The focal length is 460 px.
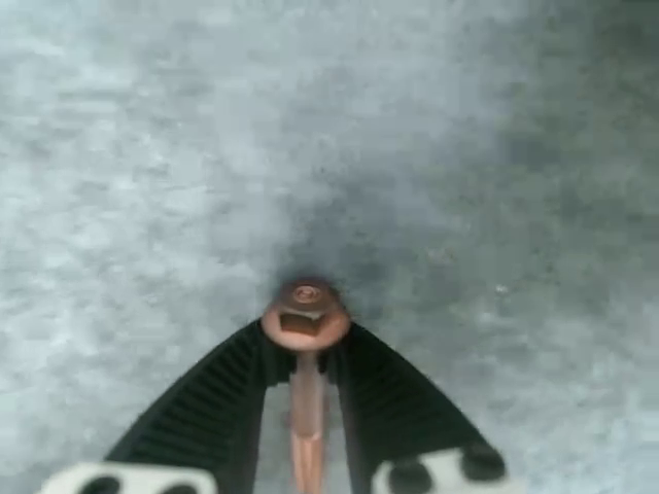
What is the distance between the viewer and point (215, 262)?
0.116 m

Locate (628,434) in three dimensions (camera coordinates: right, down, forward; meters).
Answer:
(0.090, 0.056, 0.139)

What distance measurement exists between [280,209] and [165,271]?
0.035m

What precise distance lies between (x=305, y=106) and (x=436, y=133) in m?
0.028

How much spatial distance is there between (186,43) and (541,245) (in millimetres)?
90

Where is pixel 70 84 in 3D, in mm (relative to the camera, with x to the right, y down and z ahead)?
(-53, -34, 97)

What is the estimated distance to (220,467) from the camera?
3.05 inches

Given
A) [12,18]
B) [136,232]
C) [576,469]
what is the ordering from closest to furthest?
[12,18] → [136,232] → [576,469]

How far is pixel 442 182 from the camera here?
0.104 meters

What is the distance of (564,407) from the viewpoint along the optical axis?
0.135 meters

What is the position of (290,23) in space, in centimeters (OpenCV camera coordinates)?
(-0.7, -4.3, 9.0)

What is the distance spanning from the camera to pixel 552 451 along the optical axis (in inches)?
5.66

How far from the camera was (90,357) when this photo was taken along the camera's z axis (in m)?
0.132

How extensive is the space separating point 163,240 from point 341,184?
46 mm

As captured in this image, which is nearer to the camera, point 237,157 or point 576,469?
point 237,157

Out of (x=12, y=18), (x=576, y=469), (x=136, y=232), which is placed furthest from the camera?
(x=576, y=469)

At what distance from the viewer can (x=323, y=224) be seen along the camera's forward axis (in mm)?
110

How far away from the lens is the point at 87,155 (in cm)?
10.4

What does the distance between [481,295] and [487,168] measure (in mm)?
34

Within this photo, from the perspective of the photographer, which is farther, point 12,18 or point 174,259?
point 174,259

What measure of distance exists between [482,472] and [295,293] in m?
0.057

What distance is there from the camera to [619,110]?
0.316 ft

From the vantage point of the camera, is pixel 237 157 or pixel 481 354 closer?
pixel 237 157
